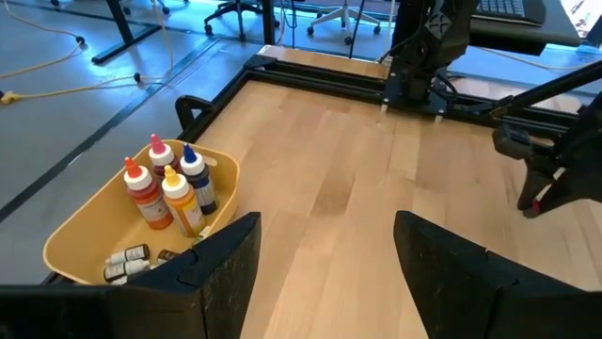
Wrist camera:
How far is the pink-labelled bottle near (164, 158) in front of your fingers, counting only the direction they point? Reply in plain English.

Looking down the gripper's axis, the fingertips are behind the pink-labelled bottle near (164, 158) by 27.0 cm.

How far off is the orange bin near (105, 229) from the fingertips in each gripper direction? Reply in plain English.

I can touch the orange bin with my fingertips by moving 26.0 cm to the left, 14.1 cm down and 23.4 cm forward.

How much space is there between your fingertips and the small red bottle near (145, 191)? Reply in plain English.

Distance from the claw tips to the small red bottle near (145, 191) is estimated at 32.5 cm.

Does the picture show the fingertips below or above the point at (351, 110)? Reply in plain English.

In the picture, the fingertips are below the point at (351, 110).

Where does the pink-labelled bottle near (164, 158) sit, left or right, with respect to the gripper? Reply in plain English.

To line up with the pink-labelled bottle near (164, 158), the gripper must shift left.

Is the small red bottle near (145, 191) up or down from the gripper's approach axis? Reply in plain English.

In gripper coordinates, pointing straight at the small red bottle near (145, 191) requires the gripper to move down.

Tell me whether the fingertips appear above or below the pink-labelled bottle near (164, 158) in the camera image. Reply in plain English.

In the camera image, the fingertips are below the pink-labelled bottle near (164, 158).

